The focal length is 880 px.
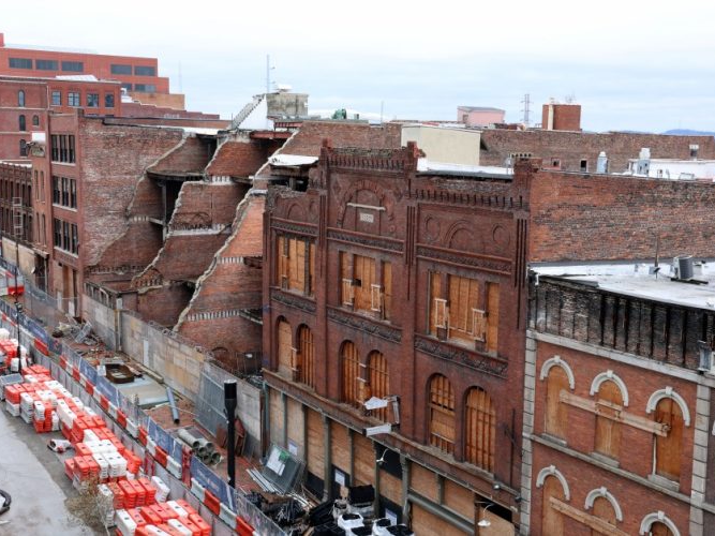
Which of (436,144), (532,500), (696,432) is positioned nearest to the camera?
(696,432)

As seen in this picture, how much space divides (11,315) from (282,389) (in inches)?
1135

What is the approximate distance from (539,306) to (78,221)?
132 feet

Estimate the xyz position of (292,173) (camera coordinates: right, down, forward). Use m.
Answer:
(-3.18, -4.62, 42.86)

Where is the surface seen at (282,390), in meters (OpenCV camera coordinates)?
(-2.96, 4.84, 34.73)

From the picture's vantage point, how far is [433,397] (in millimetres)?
27346

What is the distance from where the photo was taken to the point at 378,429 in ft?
92.9

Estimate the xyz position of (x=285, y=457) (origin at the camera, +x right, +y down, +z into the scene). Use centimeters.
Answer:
(-278, 733, 3410)

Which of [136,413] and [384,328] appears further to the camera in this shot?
[136,413]

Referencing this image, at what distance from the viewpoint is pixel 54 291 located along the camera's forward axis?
63141 mm

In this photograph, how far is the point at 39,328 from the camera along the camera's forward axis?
172 ft

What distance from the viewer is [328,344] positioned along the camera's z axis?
3205 cm

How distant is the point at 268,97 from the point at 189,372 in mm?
27145

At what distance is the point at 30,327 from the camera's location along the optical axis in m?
53.7

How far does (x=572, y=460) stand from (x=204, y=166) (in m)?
38.4

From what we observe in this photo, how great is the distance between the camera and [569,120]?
190 feet

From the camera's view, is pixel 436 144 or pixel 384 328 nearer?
pixel 384 328

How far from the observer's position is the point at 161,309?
5144 centimetres

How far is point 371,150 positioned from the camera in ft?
96.8

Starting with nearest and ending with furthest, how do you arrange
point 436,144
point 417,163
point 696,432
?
1. point 696,432
2. point 417,163
3. point 436,144

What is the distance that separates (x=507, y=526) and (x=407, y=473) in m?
4.64

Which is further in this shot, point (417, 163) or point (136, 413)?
point (136, 413)

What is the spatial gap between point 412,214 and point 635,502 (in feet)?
36.4
